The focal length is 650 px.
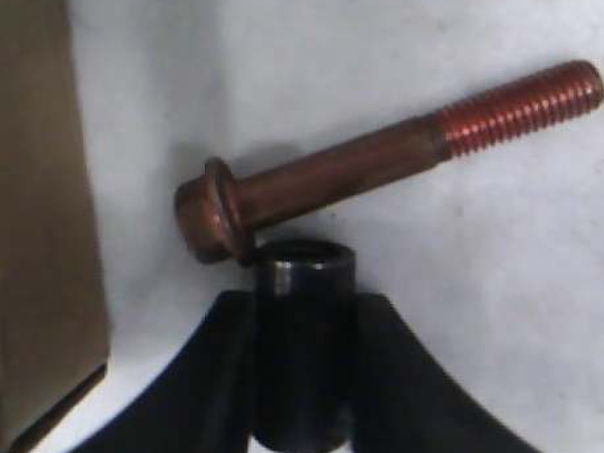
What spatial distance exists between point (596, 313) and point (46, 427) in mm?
98

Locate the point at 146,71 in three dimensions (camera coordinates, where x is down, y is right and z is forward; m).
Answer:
(-0.030, -0.030, 0.125)

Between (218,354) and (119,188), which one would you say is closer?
(218,354)

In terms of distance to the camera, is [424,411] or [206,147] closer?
[424,411]

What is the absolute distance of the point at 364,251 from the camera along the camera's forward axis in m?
0.125

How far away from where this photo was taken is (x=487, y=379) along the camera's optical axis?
12.7 centimetres

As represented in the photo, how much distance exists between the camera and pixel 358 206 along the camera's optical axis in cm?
12.4

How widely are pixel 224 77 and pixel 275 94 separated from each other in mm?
11

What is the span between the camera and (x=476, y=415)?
80mm

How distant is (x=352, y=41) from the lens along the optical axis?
118 millimetres

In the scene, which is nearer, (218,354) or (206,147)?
(218,354)

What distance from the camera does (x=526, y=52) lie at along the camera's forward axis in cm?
11.5

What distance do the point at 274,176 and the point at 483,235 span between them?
4.0 centimetres

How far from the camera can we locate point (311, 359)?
0.109 metres

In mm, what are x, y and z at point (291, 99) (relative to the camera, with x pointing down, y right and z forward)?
(-24, -2, 122)

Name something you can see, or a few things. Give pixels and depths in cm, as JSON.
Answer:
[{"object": "black sleeve", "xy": [304, 341], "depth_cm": 10.9}, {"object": "table", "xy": [506, 341], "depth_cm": 12.5}, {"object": "loose bolt", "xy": [387, 159], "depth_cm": 11.3}]

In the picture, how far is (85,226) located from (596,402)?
101 millimetres

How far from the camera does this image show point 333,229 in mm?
125
